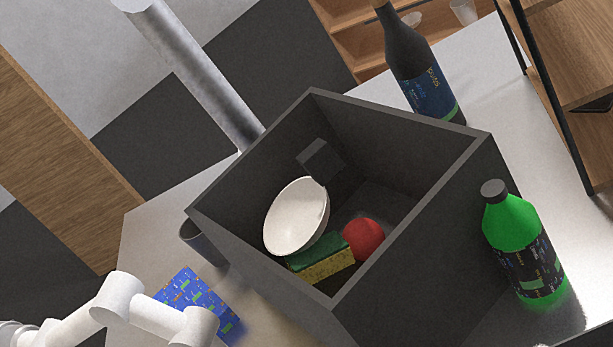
[request] In terms of depth, which comes first from the camera: the sponge near (321, 259) or point (523, 264)?
[reply] point (523, 264)
[request] What's the distance to the block near (321, 161) from the camera position?
[reply] about 106.8 centimetres
[request] depth from camera for point (194, 93)
[reply] about 116.6 centimetres
[request] How far back from the lens is point (559, 140)?
[reply] about 112.7 centimetres
[request] Is point (108, 97) more remote from the camera than the bottle near (416, 68)?
[reply] yes
